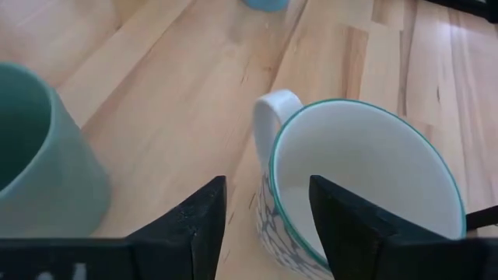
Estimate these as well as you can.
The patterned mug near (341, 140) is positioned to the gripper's right.
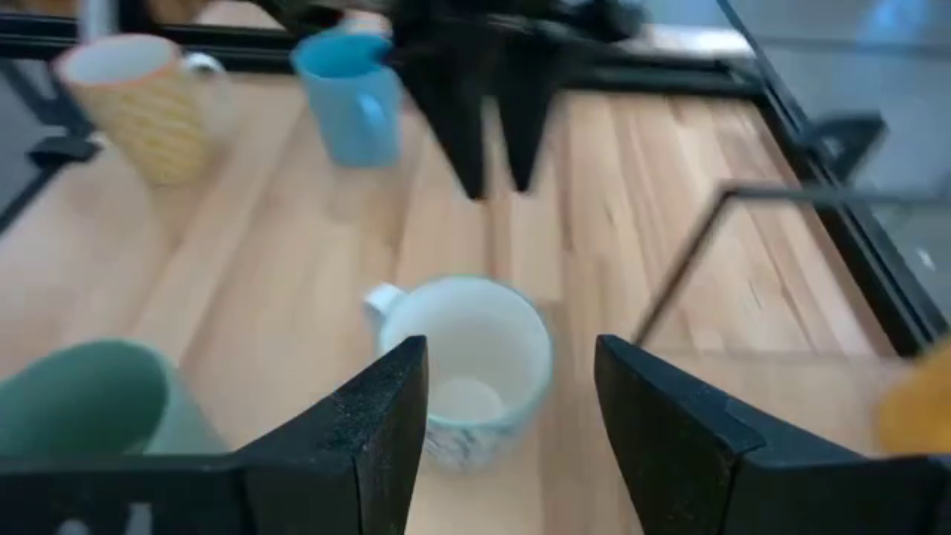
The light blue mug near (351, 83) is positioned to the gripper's left.
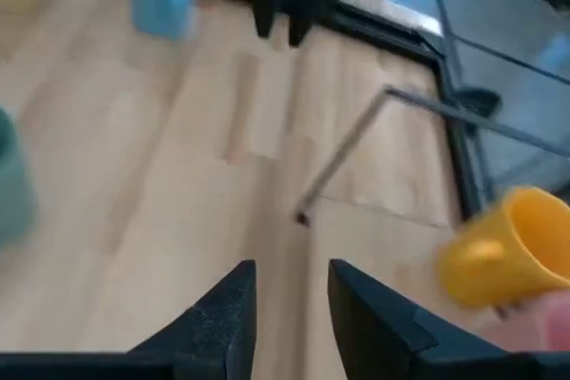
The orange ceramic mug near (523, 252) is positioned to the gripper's right.
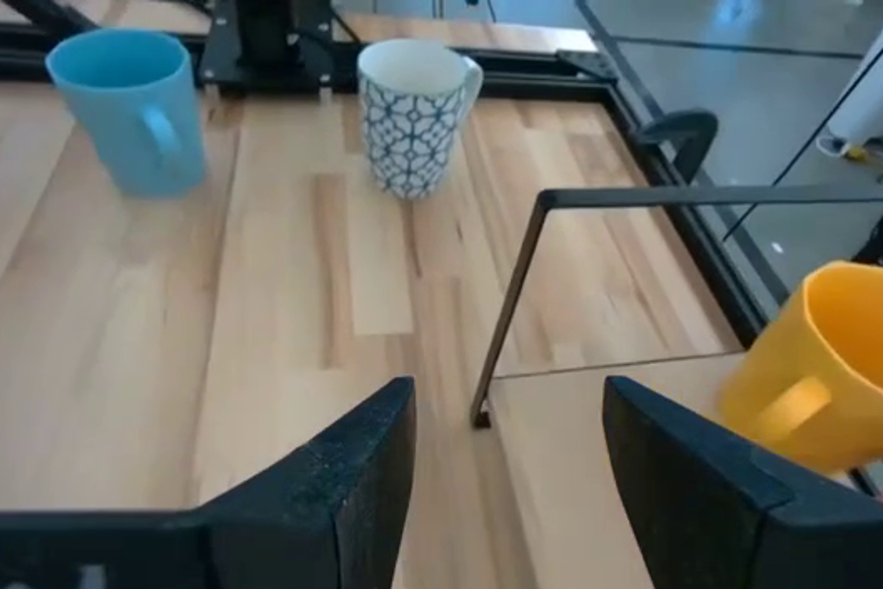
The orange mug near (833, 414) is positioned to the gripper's right.
